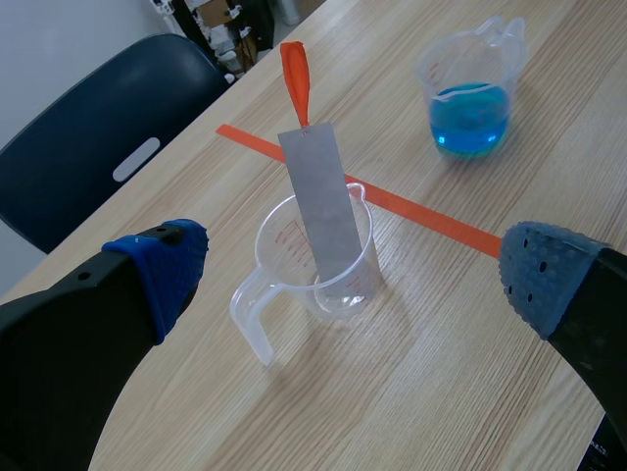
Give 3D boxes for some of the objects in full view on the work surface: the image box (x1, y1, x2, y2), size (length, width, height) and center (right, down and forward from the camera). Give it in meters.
clear plastic measuring cup: [230, 183, 383, 365], [0.114, 0.102, 0.087], [-0.001, 0.034, 0.318] m

